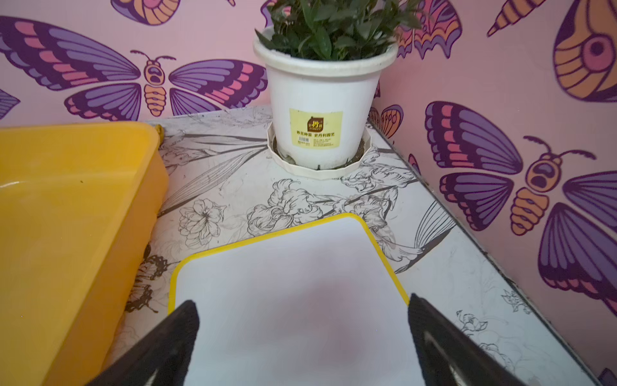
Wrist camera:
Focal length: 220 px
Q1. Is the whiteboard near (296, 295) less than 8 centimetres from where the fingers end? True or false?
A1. false

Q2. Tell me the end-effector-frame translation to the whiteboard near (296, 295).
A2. 0.7 centimetres to the left / 8.9 centimetres down / 8.0 centimetres forward

